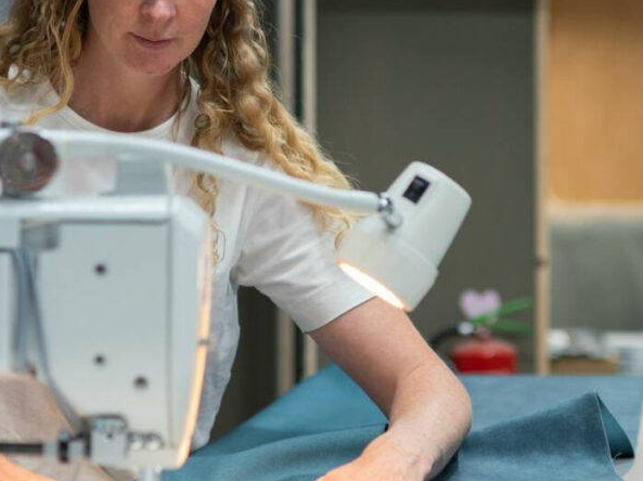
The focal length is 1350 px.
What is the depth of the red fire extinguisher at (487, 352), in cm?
342.2
